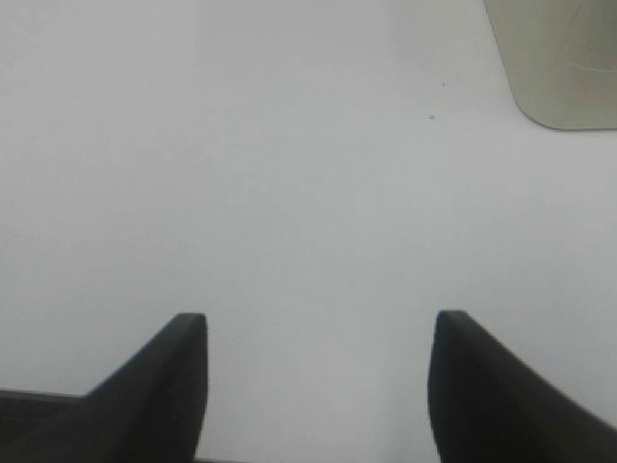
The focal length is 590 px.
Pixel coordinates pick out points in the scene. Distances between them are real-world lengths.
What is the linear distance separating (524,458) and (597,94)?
35.4 cm

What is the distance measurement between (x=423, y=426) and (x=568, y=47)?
0.23 m

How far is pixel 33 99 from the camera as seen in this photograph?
0.42 m

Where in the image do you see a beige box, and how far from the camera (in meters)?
[592, 32], 0.333 meters

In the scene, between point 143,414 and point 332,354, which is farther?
point 332,354

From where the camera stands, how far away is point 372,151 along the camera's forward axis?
40.0 centimetres

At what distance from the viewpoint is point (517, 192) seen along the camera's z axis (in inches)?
15.08

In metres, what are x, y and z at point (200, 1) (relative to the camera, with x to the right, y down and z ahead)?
(-0.086, -0.184, 0.472)

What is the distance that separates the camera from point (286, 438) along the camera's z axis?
31.4cm

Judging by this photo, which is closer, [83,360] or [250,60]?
[83,360]

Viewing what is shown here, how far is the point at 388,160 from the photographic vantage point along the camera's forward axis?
1.300ft

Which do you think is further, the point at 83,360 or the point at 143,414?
the point at 83,360

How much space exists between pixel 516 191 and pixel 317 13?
0.689 feet

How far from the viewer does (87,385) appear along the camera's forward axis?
0.33m

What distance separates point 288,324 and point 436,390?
231 millimetres

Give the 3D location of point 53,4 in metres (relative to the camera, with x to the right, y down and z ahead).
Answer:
(-0.202, -0.180, 0.471)

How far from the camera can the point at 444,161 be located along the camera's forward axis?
1.297ft

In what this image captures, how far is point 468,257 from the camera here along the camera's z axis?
361 millimetres
